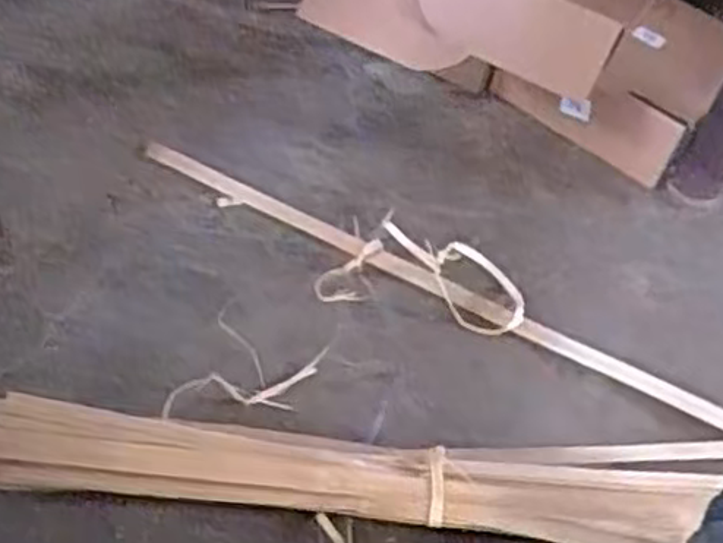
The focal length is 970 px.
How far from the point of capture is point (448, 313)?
40.80 inches

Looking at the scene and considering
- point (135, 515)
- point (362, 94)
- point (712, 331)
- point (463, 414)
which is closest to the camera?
point (135, 515)

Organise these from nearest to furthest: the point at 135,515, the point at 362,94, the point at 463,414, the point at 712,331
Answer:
the point at 135,515 → the point at 463,414 → the point at 712,331 → the point at 362,94

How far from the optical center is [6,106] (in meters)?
1.132

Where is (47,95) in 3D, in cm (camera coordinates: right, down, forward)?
(-38.8, -21.7, 117.2)

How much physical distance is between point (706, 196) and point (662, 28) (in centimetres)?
22.1

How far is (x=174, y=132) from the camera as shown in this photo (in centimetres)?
123.3

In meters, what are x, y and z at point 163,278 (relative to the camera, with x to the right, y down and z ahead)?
(-0.209, 0.008, 1.009)

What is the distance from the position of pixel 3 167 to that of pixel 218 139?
0.873 ft

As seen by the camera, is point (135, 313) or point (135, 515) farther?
point (135, 313)

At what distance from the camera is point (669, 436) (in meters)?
0.967

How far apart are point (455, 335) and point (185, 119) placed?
1.577ft

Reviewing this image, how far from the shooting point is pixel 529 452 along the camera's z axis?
2.984 feet

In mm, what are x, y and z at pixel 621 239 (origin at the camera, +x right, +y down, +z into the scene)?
(310, -39, 1171)

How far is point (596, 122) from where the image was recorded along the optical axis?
1237mm

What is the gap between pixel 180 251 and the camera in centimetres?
103.6

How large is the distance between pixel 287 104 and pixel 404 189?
0.207 meters

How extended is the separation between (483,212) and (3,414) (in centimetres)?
62.5

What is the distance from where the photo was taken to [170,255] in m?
1.033

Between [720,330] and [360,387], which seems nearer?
[360,387]

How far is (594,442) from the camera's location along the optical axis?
3.091ft

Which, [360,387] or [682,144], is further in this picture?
[682,144]

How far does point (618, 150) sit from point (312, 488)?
0.649 meters
